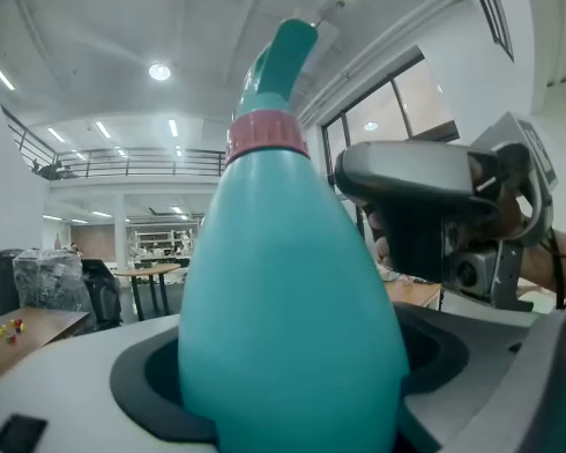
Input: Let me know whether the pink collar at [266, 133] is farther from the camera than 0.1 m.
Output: Nope
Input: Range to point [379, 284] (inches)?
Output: 2.1 in
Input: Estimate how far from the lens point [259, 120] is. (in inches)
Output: 2.9 in
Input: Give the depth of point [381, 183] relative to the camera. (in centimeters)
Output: 7.5 cm
